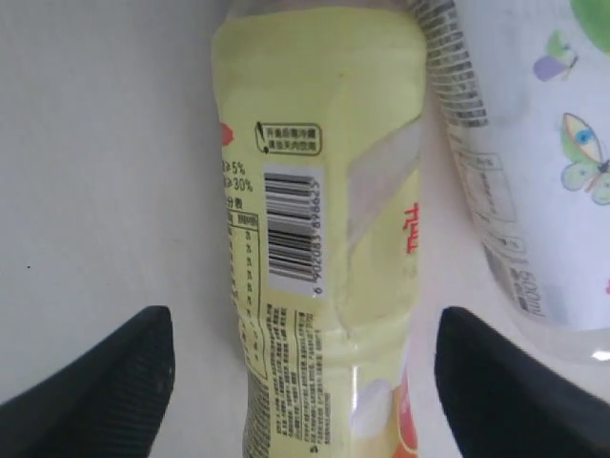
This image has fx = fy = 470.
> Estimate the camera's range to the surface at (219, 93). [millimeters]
127 millimeters
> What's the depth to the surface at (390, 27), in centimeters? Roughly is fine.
12 centimeters
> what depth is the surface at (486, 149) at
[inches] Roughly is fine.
5 inches
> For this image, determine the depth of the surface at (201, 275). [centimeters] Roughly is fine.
20 centimeters
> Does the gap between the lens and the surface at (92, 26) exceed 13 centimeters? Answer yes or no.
yes
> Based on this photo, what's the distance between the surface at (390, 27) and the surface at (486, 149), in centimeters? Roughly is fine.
4 centimeters
